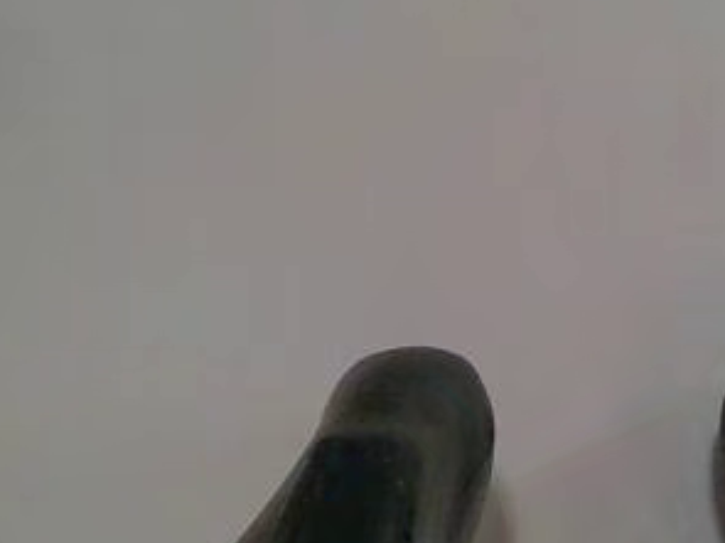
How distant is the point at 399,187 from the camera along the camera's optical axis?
146 millimetres

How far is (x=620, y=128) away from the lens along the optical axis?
0.424 feet

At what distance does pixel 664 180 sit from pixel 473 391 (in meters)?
0.04

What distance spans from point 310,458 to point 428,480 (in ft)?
0.06

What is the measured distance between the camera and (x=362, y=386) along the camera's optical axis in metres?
0.12

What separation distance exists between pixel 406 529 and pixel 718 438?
50 millimetres

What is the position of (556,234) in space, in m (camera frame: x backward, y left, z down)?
(-0.127, -0.025, -0.005)

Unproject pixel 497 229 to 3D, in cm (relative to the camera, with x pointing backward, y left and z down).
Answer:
(-13.2, -1.8, -0.5)

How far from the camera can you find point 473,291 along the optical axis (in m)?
0.13

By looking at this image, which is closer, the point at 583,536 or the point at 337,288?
the point at 583,536

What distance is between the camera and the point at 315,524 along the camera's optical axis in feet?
0.22

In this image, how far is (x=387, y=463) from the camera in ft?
0.26

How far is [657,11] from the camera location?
0.13m

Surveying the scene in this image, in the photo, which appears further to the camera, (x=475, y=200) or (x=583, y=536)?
(x=475, y=200)

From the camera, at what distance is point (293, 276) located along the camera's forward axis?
0.488 ft

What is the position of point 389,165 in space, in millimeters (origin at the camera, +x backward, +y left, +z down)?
(-149, -4, -15)

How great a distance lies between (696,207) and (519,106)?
0.03 meters

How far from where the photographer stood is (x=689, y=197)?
11.8 cm

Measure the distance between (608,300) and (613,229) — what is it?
0.033 feet

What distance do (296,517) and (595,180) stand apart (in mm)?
74
